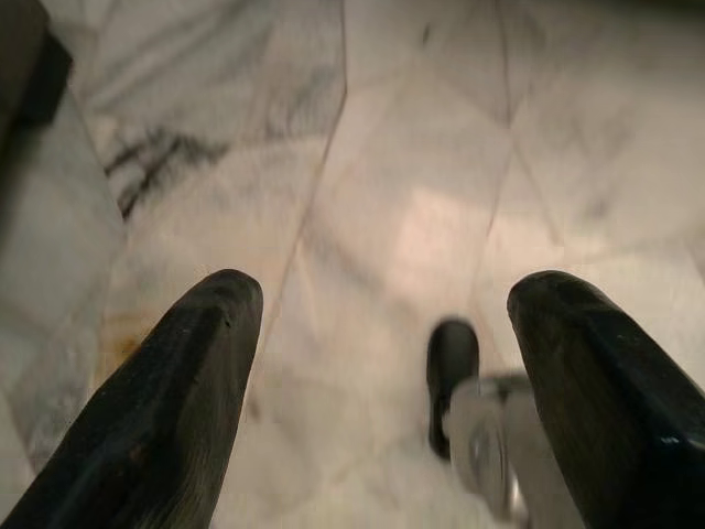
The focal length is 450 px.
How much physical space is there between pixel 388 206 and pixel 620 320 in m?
0.605

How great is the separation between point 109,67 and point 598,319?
37.16 inches

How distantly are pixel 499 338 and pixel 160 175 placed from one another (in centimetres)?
58.8

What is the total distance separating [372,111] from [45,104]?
21.70 inches

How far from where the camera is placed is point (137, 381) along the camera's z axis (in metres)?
0.060

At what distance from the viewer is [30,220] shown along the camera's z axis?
0.770 m

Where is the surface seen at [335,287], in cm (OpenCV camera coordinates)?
(-3.3, 4.0, 65.8)

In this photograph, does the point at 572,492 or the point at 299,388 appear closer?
the point at 572,492

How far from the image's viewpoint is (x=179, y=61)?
2.517 feet

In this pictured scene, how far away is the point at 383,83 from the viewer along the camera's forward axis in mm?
709

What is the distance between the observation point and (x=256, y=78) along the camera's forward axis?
28.78 inches

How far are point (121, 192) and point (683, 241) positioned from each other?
871mm

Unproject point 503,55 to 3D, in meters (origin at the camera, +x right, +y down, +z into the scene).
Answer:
(0.241, -0.337, 0.733)

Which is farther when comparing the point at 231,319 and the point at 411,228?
the point at 411,228

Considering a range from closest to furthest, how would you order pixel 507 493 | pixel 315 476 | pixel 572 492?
1. pixel 572 492
2. pixel 507 493
3. pixel 315 476

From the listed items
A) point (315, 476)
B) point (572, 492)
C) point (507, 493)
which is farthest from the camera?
point (315, 476)

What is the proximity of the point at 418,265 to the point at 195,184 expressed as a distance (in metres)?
0.375

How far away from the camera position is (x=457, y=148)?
26.86 inches

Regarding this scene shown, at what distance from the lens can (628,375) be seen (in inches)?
2.43

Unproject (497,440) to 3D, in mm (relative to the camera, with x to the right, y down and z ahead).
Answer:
(85, 110, 270)

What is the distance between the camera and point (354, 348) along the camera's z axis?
642 millimetres

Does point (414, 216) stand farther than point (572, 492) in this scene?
Yes

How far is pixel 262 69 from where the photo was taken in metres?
0.732
